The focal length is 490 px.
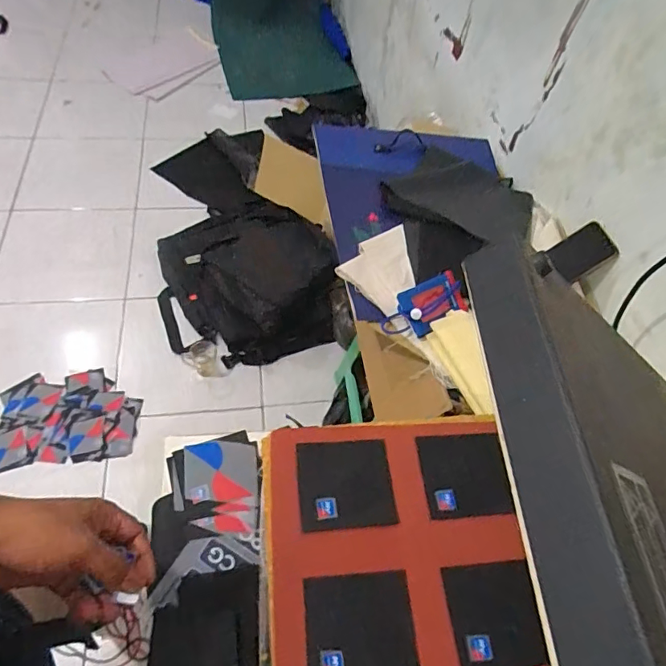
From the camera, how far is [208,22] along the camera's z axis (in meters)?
2.35

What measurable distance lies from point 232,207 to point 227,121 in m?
0.50

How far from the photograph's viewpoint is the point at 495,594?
0.47 m

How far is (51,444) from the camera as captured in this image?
3.959 feet

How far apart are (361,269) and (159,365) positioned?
0.79m

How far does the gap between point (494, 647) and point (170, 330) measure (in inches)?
48.60

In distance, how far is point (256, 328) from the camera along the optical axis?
146.3 centimetres

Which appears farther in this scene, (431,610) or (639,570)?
(431,610)

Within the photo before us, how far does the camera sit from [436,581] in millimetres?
478

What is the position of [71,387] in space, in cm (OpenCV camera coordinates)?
(-69.2, 14.4, 130.1)

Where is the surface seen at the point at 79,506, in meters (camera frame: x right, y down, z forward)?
(-0.202, 0.139, 0.393)

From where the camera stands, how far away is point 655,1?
69.3cm

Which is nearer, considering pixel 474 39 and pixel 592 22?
pixel 592 22

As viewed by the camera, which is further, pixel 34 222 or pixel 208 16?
pixel 208 16

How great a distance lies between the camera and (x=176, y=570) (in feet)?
1.90

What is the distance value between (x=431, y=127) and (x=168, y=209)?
0.98 metres

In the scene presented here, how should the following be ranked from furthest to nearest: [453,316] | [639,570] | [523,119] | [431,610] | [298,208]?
1. [298,208]
2. [523,119]
3. [453,316]
4. [431,610]
5. [639,570]

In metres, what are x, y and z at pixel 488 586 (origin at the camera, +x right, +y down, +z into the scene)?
(0.151, 0.245, 0.476)

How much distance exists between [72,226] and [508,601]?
1.68m

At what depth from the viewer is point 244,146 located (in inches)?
73.64

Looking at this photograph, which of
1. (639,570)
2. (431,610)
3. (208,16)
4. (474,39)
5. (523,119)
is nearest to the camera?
(639,570)

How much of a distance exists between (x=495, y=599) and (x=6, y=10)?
8.596 feet

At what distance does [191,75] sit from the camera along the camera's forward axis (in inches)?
81.61
